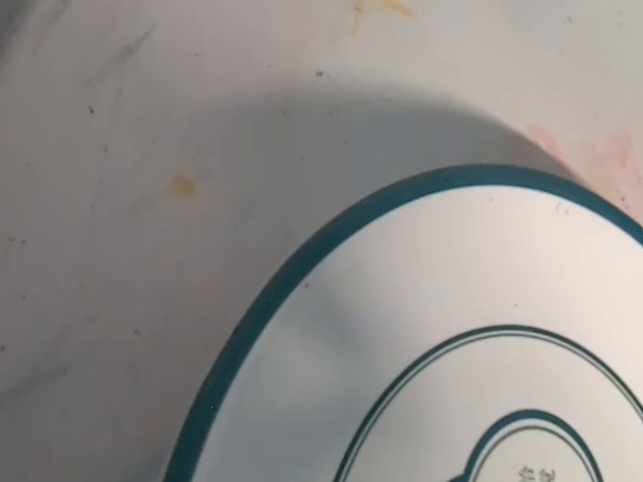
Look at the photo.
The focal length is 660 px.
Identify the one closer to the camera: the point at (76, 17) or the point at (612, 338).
The point at (76, 17).
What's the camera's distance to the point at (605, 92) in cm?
Roughly 21.7 centimetres.
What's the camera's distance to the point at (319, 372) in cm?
Roughly 13.7 centimetres.
